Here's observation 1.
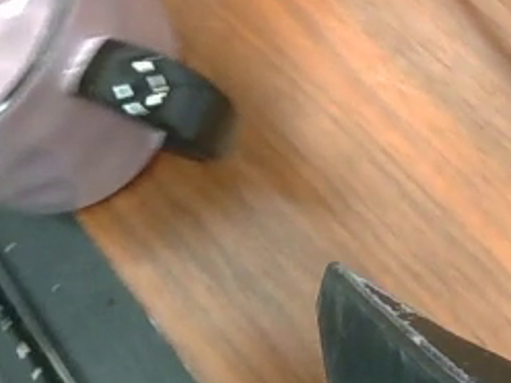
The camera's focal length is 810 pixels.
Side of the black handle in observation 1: left.
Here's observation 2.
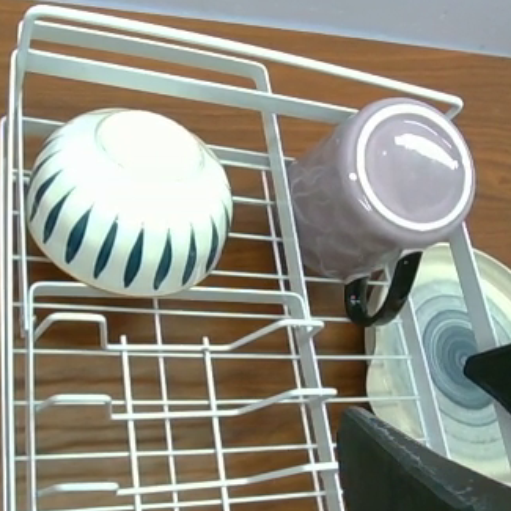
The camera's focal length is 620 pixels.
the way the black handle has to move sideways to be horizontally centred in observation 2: left.
